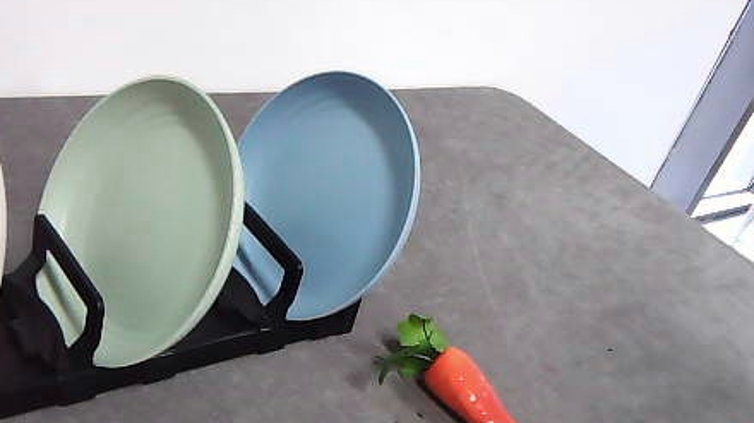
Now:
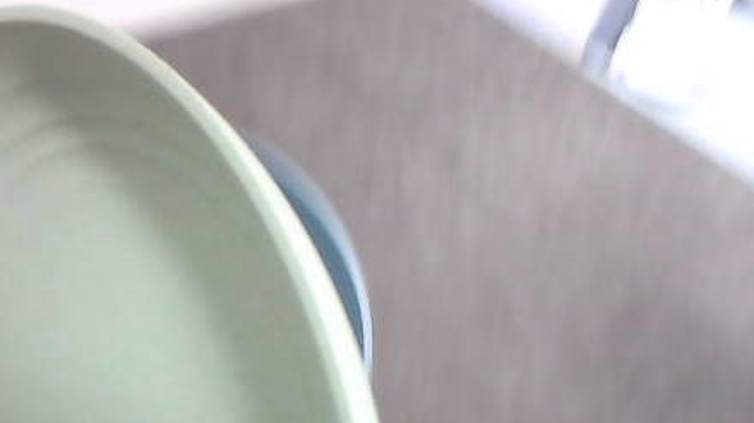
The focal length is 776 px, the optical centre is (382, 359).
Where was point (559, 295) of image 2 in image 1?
[566, 287]
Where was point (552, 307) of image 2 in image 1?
[559, 292]
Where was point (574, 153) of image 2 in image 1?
[597, 214]
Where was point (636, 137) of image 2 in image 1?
[649, 217]
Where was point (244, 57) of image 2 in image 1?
hidden
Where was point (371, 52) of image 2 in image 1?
[452, 128]
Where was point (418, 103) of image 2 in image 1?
[482, 163]
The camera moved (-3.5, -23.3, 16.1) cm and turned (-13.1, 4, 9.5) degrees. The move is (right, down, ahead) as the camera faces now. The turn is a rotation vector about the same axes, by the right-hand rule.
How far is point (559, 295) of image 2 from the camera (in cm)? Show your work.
Same point in image 1: (566, 287)
Lens distortion: small
With the camera's turn undone = (566, 287) rotated by (13.1, -4, -9.5) degrees = (488, 77)
Parallax in y = 77 - 295 = -218 px
Pixels from centre = 77 - 359 = -282 px
Depth = (focal length * move down - pixels from centre * move ahead) / parallax = (776 * (-23.3) - (-282) * 16.1) / (-218) = (-18080.8 - (-4540.2)) / (-218) = -13540.6 / (-218) = 62.1 cm
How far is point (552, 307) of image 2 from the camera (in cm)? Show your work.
Same point in image 1: (559, 292)
Lens distortion: small
With the camera's turn undone = (559, 292) rotated by (13.1, -4, -9.5) degrees = (481, 84)
Parallax in y = 84 - 307 = -223 px
Pixels from centre = 84 - 359 = -275 px
Depth = (focal length * move down - pixels from centre * move ahead) / parallax = (776 * (-23.3) - (-275) * 16.1) / (-223) = (-18080.8 - (-4427.5)) / (-223) = -13653.3 / (-223) = 61.2 cm
